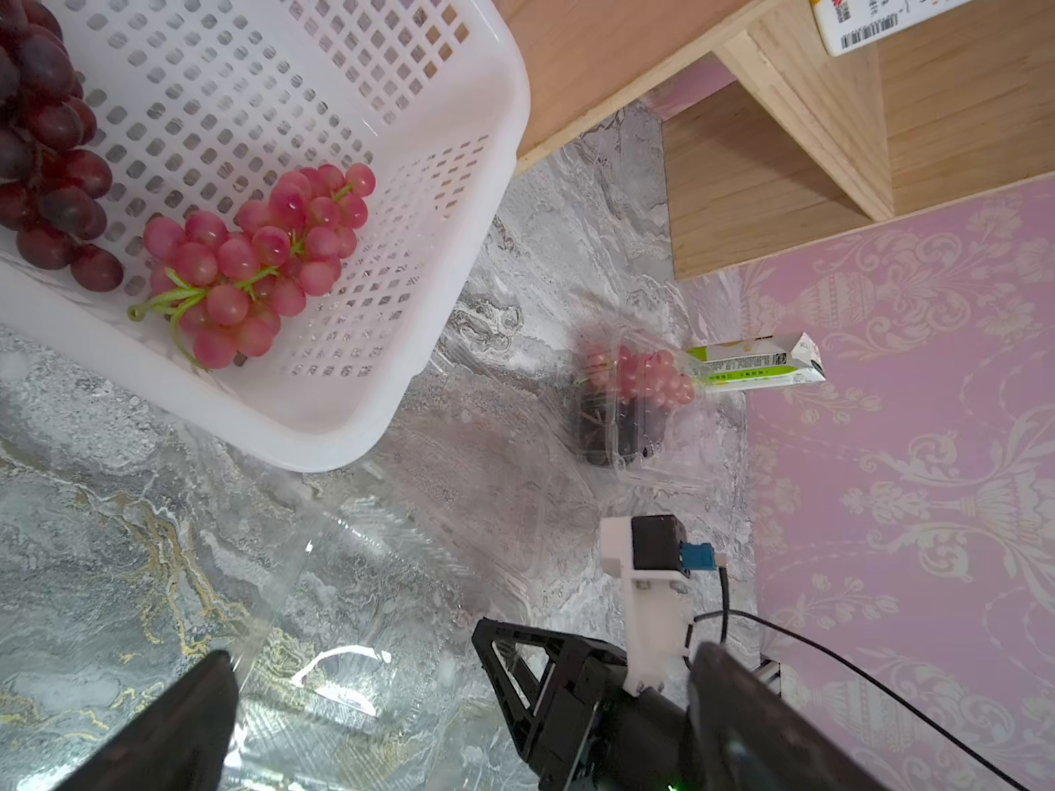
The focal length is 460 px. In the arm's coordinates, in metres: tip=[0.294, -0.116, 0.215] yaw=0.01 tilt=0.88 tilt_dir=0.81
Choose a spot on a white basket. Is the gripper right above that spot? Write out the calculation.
White basket: pixel (230, 90)
Spot straight below the gripper: (223, 543)
Gap right in the image ≈ -0.012 m
Gap up in the image ≈ 0.237 m
Image right, in the arm's axes = (cos(yaw), sin(yaw)) = (cos(0.01), sin(0.01)) = (1.000, 0.010)
Image up, in the arm's axes = (-sin(yaw), cos(yaw)) = (-0.010, 1.000)
Move = gap right × image right + gap up × image up = -0.012 × (1.000, 0.010) + 0.237 × (-0.010, 1.000) = (-0.014, 0.237) m
New position = tip + move = (0.294, -0.116) + (-0.014, 0.237) = (0.280, 0.121) m
Length of the move = √((-0.014)² + 0.237²) = 0.237 m
Lined up (within 0.02 m)? 0.237 ≥ 0.02, so no
